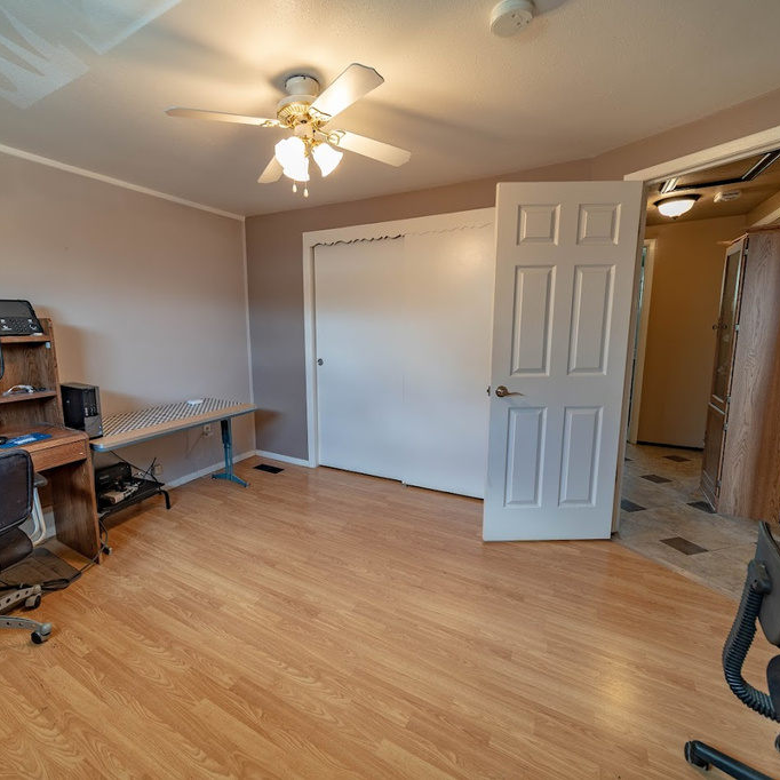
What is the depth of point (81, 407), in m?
2.334
